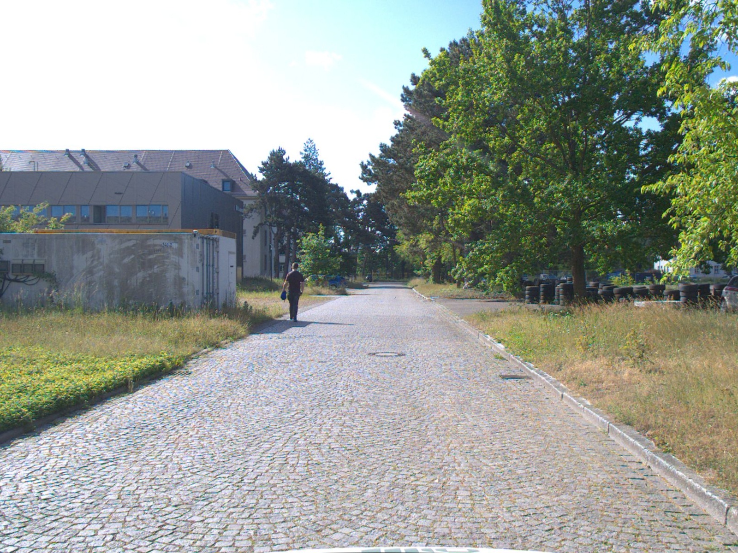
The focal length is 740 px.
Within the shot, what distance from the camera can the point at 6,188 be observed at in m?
66.9

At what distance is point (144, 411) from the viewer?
28.2 feet

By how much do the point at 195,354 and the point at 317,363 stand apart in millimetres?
2754

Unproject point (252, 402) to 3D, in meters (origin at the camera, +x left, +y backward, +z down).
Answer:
(1.46, -9.35, 1.50)

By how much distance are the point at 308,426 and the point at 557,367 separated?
4.91 metres

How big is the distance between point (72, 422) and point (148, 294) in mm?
14112

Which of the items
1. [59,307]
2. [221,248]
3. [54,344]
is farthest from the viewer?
[221,248]

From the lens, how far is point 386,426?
25.1 feet

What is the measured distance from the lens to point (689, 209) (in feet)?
28.2

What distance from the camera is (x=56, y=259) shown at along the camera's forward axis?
21849 mm

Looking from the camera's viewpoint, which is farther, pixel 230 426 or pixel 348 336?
pixel 348 336

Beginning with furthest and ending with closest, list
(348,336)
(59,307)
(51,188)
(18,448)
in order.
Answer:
(51,188) > (59,307) > (348,336) > (18,448)

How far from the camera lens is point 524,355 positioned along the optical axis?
13487 mm

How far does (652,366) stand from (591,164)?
13.8m

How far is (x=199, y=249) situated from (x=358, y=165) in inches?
1161

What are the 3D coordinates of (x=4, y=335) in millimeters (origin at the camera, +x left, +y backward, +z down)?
(6797, -14022, 1057)

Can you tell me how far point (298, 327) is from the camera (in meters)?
21.2

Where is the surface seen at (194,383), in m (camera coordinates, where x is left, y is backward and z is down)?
(2.54, -10.87, 1.48)

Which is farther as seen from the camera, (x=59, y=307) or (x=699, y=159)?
(x=59, y=307)

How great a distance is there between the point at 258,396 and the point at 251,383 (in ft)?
4.68

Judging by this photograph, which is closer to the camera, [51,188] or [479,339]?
[479,339]

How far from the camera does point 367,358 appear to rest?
13.8m

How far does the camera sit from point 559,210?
21.3 meters
